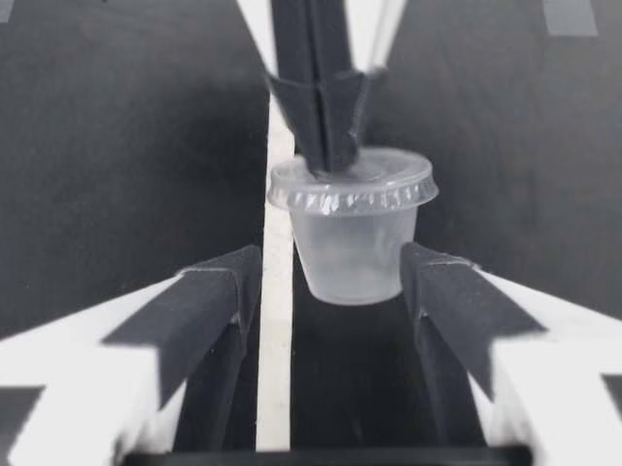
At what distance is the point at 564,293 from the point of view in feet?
0.603

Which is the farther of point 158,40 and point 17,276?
point 158,40

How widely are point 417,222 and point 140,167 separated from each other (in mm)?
89

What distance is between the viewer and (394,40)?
0.719 feet

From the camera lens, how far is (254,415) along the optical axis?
0.168m

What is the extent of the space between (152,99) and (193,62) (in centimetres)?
2.0

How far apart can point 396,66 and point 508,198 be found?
0.061 m

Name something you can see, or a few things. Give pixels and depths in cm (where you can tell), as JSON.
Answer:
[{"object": "white strip", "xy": [277, 319], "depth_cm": 17.8}, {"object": "lid", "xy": [352, 184]}]

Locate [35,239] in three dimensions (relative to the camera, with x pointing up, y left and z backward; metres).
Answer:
(-0.003, 0.089, -0.186)

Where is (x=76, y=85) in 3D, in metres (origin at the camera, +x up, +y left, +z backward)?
(0.049, 0.085, -0.208)

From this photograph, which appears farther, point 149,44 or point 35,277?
point 149,44

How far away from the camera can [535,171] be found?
0.656 feet

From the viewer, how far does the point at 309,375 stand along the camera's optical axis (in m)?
0.172

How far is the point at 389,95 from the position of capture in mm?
210

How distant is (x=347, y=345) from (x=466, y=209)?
5.7 centimetres

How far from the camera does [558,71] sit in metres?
0.216

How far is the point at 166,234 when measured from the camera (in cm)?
18.8
